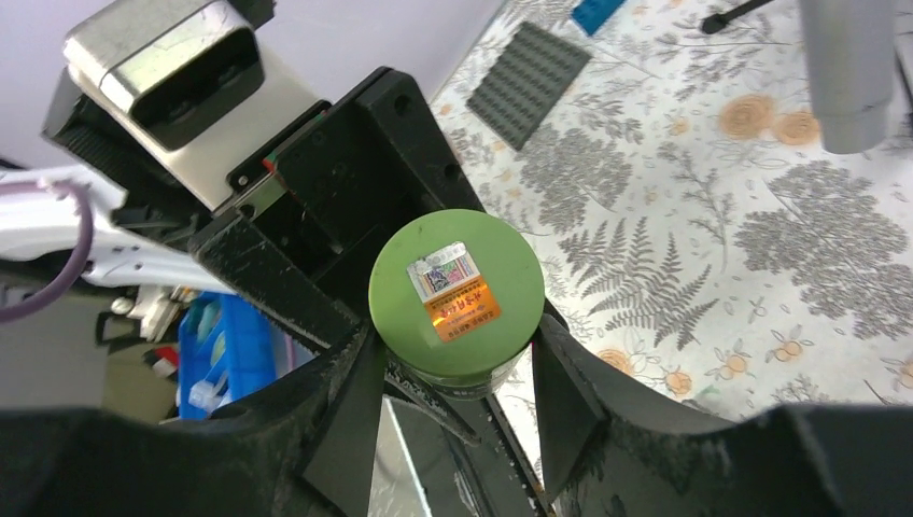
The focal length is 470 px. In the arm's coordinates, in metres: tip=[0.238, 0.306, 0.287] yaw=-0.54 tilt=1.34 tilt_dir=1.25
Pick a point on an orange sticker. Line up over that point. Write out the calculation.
Orange sticker: pixel (464, 307)
Going straight down, the gripper lands at: (458, 321)
Gap right in the picture: about 0.017 m
Gap up in the picture: about -0.004 m
Picture right, in the arm's axes = (cos(yaw), sin(yaw)) = (cos(-0.54), sin(-0.54)) = (0.858, -0.514)
Picture up, in the arm's axes = (-sin(yaw), cos(yaw)) = (0.514, 0.858)
Move = gap right * picture right + gap up * picture up = 0.017 * (0.858, -0.514) + (-0.004) * (0.514, 0.858) = (0.013, -0.012) m
Target = tip + move = (0.238, 0.306) + (0.013, -0.012) = (0.251, 0.294) m
Length of the move = sqrt(0.013^2 + (-0.012)^2) = 0.018 m
Lined up before moving (within 0.02 m)? 0.018 < 0.02, so yes
